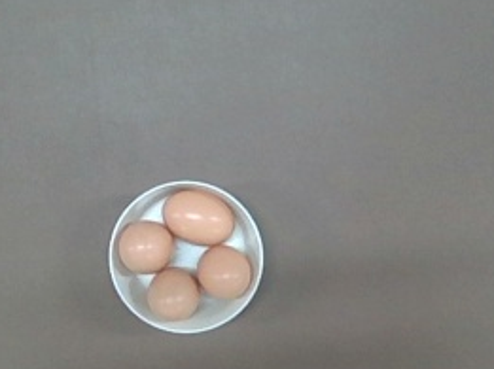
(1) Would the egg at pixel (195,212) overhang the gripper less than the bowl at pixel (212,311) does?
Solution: yes
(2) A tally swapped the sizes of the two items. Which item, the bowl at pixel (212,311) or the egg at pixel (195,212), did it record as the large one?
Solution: the egg
